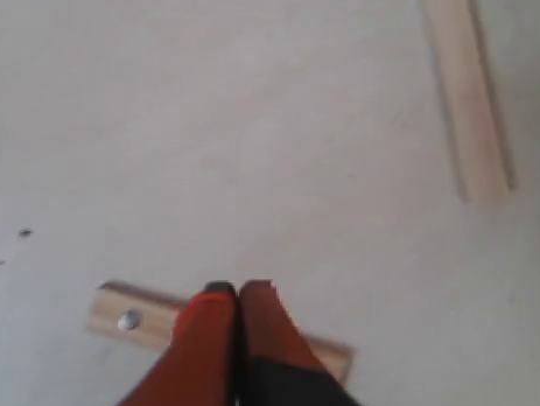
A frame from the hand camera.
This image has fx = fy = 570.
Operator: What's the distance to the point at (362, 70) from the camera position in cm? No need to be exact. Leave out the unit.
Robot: 27
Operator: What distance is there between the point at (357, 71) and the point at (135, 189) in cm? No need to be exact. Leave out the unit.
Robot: 12
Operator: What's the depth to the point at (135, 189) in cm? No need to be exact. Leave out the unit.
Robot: 26
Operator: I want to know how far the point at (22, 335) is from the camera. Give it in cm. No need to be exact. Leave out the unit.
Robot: 25
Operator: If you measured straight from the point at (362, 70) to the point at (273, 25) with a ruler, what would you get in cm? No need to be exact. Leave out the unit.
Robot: 5
